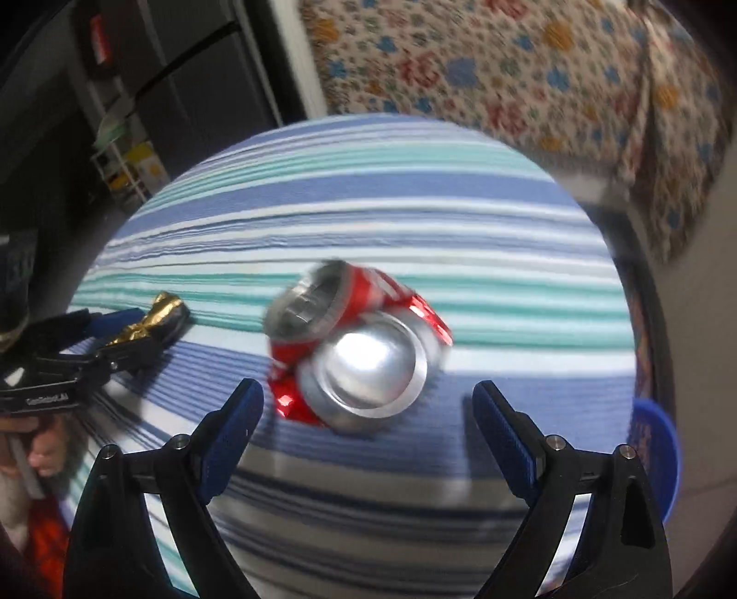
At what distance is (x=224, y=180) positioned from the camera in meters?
0.336

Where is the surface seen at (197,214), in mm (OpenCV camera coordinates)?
(-209, -110, 292)

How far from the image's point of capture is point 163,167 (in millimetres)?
1161

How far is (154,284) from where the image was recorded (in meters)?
0.227

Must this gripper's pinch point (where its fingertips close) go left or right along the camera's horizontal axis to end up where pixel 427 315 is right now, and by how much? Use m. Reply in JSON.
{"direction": "right", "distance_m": 0.031}

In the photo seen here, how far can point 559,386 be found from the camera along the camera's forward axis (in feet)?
0.386

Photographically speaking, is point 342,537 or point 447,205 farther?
point 447,205

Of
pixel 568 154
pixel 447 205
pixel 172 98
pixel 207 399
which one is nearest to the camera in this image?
pixel 207 399

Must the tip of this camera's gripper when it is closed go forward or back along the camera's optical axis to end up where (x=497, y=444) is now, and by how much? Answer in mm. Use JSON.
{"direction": "back", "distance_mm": 44}

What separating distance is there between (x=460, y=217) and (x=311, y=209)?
0.129m

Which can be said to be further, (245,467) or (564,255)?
(564,255)

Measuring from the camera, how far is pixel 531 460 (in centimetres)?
6.1

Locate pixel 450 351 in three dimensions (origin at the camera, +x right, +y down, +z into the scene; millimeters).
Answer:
(44, 25, 142)

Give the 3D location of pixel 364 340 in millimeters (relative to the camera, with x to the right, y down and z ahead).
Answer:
(-1, 16, 123)

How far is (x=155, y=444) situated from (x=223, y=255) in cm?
16.7

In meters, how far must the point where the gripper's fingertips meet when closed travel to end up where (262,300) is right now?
0.100

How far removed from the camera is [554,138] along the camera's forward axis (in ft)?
1.895

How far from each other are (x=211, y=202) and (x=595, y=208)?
42.24 inches

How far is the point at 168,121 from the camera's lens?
34.02 inches

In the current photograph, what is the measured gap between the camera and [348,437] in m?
0.125

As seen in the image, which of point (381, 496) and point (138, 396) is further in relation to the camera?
point (138, 396)

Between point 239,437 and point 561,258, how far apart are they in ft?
0.711

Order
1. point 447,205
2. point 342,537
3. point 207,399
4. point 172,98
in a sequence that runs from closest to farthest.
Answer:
point 342,537
point 207,399
point 447,205
point 172,98

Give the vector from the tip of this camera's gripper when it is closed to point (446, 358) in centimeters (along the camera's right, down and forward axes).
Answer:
(4.0, -0.8, 1.1)

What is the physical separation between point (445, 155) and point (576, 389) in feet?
0.849

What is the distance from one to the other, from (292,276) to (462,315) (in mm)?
117

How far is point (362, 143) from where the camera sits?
1.039 ft
